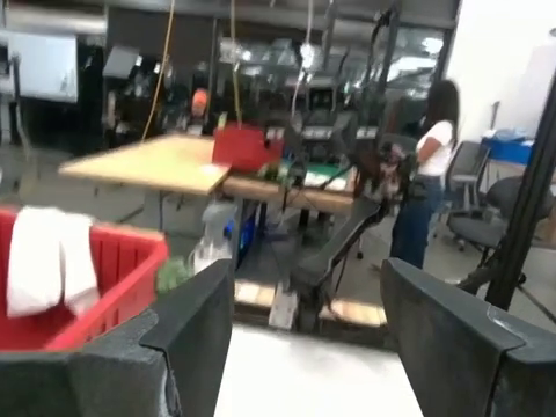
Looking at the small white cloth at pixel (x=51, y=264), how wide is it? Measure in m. That'd be about 0.148 m.
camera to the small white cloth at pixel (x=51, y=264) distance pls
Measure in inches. Maybe 25.6 in.
